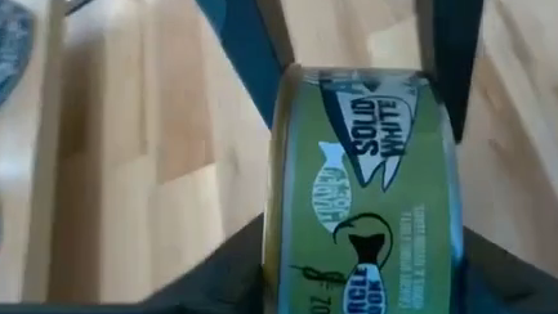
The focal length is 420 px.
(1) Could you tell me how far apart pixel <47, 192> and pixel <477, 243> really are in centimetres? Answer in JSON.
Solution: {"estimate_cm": 19.7}
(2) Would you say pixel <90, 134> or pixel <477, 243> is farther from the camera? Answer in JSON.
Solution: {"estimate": "pixel <90, 134>"}
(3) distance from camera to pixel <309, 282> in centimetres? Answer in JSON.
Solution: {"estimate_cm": 7.0}
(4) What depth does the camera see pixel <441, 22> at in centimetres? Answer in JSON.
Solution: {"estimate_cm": 8.2}
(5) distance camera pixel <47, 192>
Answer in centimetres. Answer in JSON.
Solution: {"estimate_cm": 20.7}
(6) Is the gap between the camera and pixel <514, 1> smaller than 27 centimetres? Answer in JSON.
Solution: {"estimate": true}
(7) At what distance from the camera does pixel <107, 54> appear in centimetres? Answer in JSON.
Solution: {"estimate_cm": 28.4}
